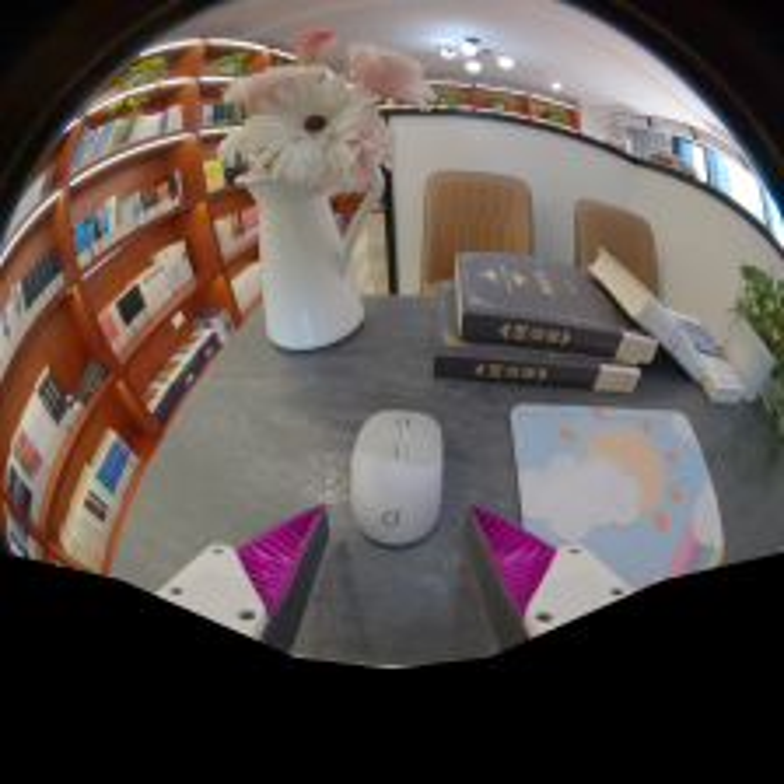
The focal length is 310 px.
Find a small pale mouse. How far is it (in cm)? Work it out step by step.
Pixel: (397, 456)
Opposite edges: (351, 477), (439, 477)
Apparent span = 439 - 351 = 88 px
Real span ≈ 5.7 cm
Depth = focal length × real span / apparent span = 310 × 5.7 / 88 = 20.1 cm
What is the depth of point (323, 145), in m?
0.171
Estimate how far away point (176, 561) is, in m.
0.168
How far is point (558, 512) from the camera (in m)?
0.191
